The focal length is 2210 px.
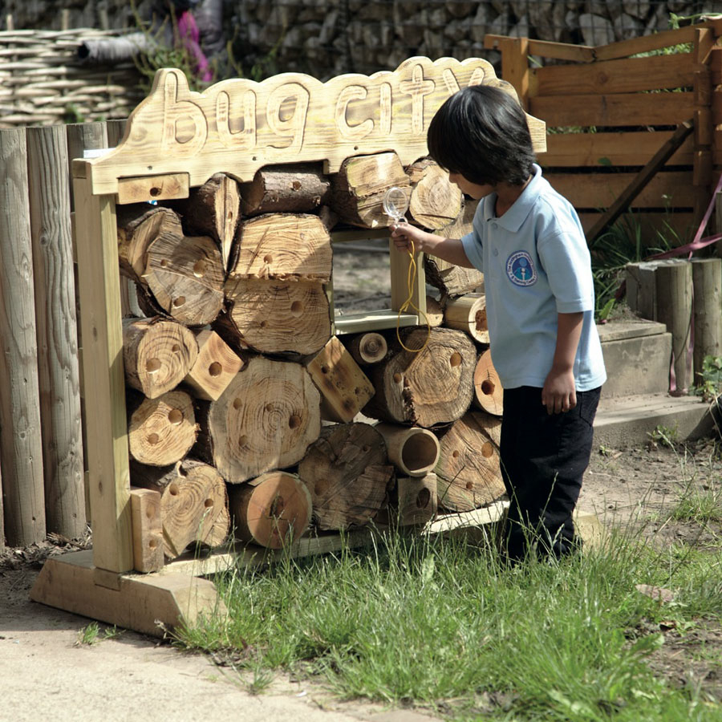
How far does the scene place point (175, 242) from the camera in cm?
670

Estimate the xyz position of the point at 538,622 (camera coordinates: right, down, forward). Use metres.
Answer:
(0.48, 0.70, 5.94)

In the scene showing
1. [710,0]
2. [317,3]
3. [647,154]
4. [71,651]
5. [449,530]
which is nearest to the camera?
[71,651]

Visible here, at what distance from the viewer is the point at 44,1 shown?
2575cm

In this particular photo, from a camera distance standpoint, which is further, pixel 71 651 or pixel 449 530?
pixel 449 530

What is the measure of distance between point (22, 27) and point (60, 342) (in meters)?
18.3

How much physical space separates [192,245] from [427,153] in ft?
4.22

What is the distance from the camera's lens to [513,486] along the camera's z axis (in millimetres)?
7234

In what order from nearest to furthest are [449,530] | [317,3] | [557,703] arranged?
[557,703] < [449,530] < [317,3]

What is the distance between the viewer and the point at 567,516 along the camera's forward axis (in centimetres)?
722

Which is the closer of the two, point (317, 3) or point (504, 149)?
point (504, 149)

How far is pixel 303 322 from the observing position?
7305 mm

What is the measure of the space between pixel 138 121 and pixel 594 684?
2217mm

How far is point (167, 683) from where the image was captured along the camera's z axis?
19.4 feet

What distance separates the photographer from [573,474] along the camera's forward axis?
23.5 ft

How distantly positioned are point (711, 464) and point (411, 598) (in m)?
4.53

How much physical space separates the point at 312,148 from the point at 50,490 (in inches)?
84.4

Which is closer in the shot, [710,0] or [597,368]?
[597,368]

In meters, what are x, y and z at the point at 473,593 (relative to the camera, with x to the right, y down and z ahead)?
(0.34, 0.69, 6.58)

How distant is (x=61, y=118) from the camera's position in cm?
2092

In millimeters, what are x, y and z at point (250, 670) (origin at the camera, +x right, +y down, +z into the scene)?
(-302, 847, 6055)

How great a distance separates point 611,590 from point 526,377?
80cm

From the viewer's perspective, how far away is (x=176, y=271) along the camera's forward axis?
6699 mm
